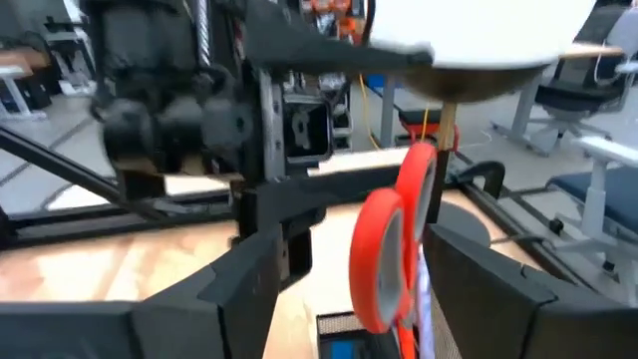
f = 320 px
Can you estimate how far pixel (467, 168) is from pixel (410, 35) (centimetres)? roughly 34.5cm
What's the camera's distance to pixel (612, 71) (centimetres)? roughly 235.6cm
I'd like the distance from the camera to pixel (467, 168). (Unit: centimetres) roughly 55.4cm
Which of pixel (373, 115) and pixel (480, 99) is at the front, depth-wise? pixel (480, 99)
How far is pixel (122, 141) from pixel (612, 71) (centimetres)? roughly 321.1cm
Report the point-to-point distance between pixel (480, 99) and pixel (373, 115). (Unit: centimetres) roughly 272.2cm
